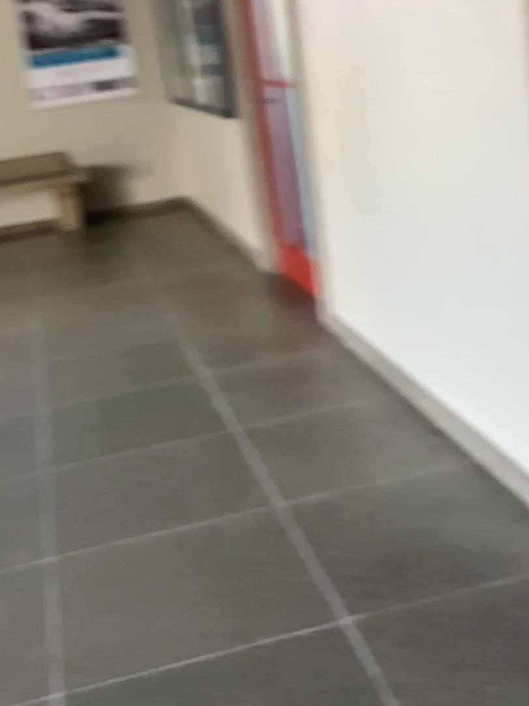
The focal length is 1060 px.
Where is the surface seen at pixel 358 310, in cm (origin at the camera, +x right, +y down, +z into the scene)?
(38, -18, 433)

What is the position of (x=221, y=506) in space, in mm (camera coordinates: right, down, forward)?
(-131, 462, 3257)

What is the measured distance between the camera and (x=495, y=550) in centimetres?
279

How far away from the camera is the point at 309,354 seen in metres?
4.52

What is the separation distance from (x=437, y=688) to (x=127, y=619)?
819 millimetres

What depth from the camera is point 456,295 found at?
327cm

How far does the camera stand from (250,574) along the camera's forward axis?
2.84 m

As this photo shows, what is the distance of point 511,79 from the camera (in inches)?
101

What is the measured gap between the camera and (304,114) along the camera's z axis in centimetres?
456

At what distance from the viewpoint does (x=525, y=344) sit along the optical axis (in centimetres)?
285

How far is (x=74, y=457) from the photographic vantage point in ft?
12.4

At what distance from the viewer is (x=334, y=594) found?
2.70 meters

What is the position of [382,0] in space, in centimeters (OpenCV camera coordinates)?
(38, -114, 334)
